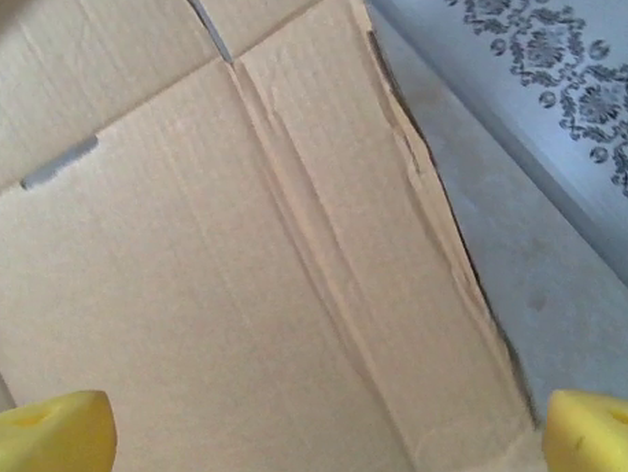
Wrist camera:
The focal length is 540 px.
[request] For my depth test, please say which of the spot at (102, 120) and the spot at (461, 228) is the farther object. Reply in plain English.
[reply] I think the spot at (461, 228).
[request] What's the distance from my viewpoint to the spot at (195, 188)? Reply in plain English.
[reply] It's about 17 cm away.
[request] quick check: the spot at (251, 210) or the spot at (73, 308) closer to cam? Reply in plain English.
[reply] Going with the spot at (251, 210).
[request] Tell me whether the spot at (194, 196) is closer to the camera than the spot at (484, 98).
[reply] yes
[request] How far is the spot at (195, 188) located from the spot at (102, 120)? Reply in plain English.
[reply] ~4 cm
